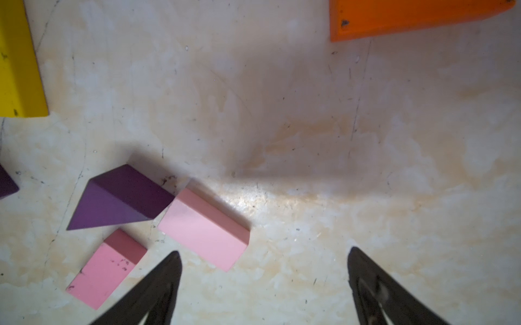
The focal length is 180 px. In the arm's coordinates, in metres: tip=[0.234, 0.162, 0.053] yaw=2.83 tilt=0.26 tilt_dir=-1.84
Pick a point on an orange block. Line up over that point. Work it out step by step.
Orange block: pixel (359, 18)
Where the gripper would land: (262, 218)
Offset right in the image ≈ 0.052 m
Offset up in the image ≈ 0.121 m
Image right, in the arm's axes = (cos(yaw), sin(yaw)) = (cos(2.83), sin(2.83)) = (-0.952, 0.307)
Image up, in the arm's axes = (-sin(yaw), cos(yaw)) = (-0.307, -0.952)
Move = offset right × image right + offset up × image up = 0.052 × (-0.952, 0.307) + 0.121 × (-0.307, -0.952) = (-0.087, -0.099) m
Target = tip + move = (0.234, 0.162) + (-0.087, -0.099) = (0.147, 0.063) m
Length of the move = √((-0.087)² + (-0.099)²) = 0.132 m
Lined up before moving (within 0.02 m)? 0.132 ≥ 0.02, so no
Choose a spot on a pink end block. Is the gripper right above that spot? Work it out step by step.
Pink end block: pixel (120, 252)
Where the gripper would land: (262, 218)
Offset right in the image ≈ -0.107 m
Offset up in the image ≈ -0.022 m
Image right, in the arm's axes = (cos(yaw), sin(yaw)) = (cos(2.83), sin(2.83)) = (-0.952, 0.307)
Image up, in the arm's axes = (-sin(yaw), cos(yaw)) = (-0.307, -0.952)
Move = offset right × image right + offset up × image up = -0.107 × (-0.952, 0.307) + (-0.022) × (-0.307, -0.952) = (0.109, -0.012) m
Target = tip + move = (0.234, 0.162) + (0.109, -0.012) = (0.343, 0.150) m
Length of the move = √(0.109² + (-0.012)²) = 0.110 m
Lined up (within 0.02 m)? 0.110 ≥ 0.02, so no
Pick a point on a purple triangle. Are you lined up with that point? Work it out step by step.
Purple triangle: pixel (122, 198)
Where the gripper would land: (262, 218)
Offset right in the image ≈ -0.087 m
Offset up in the image ≈ 0.026 m
Image right, in the arm's axes = (cos(yaw), sin(yaw)) = (cos(2.83), sin(2.83)) = (-0.952, 0.307)
Image up, in the arm's axes = (-sin(yaw), cos(yaw)) = (-0.307, -0.952)
Move = offset right × image right + offset up × image up = -0.087 × (-0.952, 0.307) + 0.026 × (-0.307, -0.952) = (0.075, -0.051) m
Target = tip + move = (0.234, 0.162) + (0.075, -0.051) = (0.309, 0.111) m
Length of the move = √(0.075² + (-0.051)²) = 0.091 m
Lined up (within 0.02 m)? 0.091 ≥ 0.02, so no
